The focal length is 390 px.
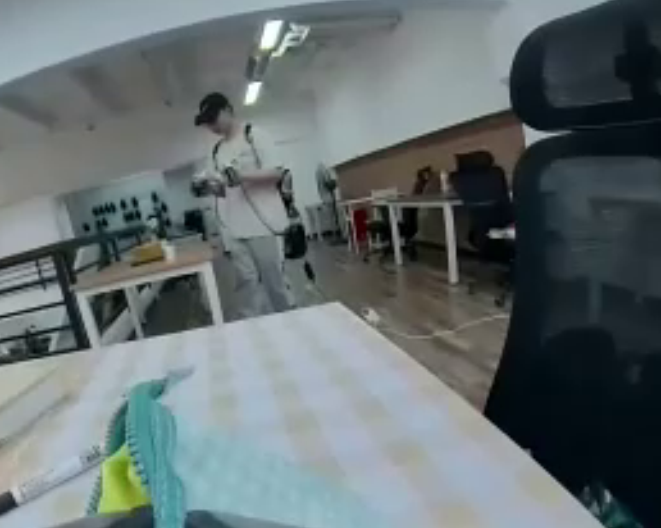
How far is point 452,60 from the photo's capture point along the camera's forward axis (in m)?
3.907

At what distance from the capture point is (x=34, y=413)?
0.360 metres

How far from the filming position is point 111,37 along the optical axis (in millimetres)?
2158

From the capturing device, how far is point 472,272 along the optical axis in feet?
13.332

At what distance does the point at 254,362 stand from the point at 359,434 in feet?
0.725

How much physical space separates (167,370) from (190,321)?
320.0 cm

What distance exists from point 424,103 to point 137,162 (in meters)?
3.554

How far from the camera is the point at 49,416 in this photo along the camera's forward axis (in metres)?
0.372

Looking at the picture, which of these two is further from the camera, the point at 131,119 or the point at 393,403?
the point at 131,119

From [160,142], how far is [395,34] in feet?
10.444

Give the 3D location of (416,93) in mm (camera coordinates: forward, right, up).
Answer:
(4561, 1044, 1914)

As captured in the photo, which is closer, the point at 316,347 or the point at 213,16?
the point at 316,347

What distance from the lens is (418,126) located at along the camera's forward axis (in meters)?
4.673

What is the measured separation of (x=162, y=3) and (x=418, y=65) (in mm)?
2977

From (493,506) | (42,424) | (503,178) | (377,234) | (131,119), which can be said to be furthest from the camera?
(377,234)

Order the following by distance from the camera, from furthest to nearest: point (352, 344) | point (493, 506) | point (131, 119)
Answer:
1. point (131, 119)
2. point (352, 344)
3. point (493, 506)

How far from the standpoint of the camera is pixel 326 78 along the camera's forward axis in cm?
586.0

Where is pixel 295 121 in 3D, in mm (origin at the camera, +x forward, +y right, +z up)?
(5775, -426, 2104)

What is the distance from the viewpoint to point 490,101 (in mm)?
3638

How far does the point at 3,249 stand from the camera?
3798mm

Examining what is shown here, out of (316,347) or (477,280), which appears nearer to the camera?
(316,347)

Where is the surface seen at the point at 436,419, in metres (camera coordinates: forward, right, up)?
(0.346, 0.100, -0.133)

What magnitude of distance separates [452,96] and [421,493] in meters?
4.412
